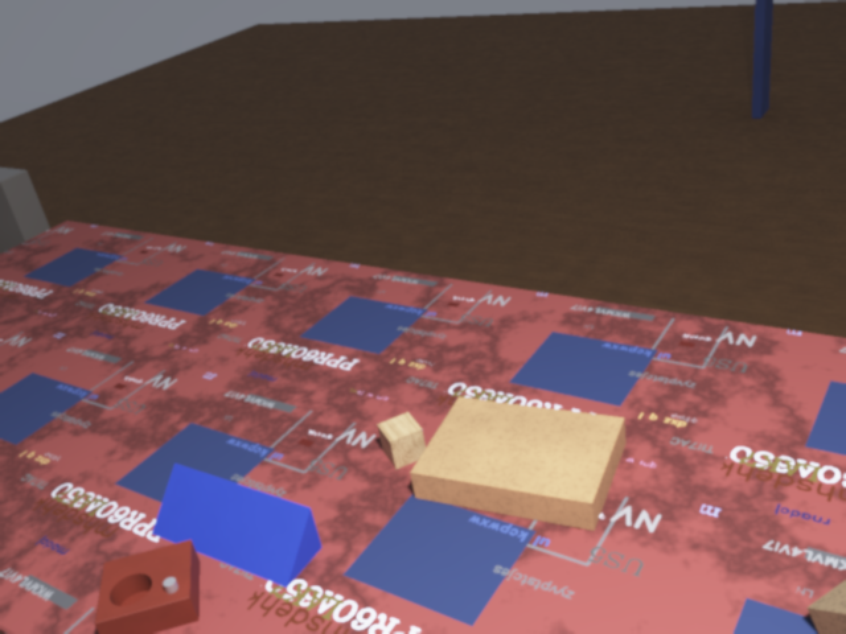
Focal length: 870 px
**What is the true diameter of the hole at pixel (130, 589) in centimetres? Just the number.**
3.2

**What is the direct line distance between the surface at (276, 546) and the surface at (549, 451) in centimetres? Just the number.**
23.2

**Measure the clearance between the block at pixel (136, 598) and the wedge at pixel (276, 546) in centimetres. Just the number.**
0.7

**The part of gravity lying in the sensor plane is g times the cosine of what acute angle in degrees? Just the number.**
29

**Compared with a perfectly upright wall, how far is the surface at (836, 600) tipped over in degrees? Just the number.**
56

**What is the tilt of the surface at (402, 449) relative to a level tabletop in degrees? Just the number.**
90

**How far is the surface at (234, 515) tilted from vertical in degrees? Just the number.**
47

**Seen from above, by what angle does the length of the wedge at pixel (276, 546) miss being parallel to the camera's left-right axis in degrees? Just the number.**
31

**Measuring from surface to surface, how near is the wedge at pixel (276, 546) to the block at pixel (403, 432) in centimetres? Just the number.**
10.4

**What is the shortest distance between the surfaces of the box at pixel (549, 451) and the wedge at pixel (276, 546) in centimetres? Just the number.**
8.8

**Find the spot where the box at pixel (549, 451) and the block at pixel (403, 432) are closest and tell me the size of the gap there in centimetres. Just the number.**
1.3

